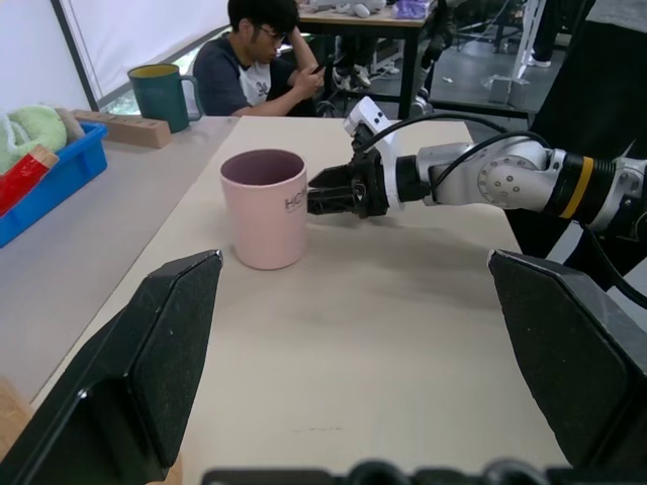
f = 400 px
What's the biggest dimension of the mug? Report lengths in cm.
12.4
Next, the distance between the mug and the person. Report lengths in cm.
109.7
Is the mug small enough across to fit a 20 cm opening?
yes
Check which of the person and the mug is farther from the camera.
person
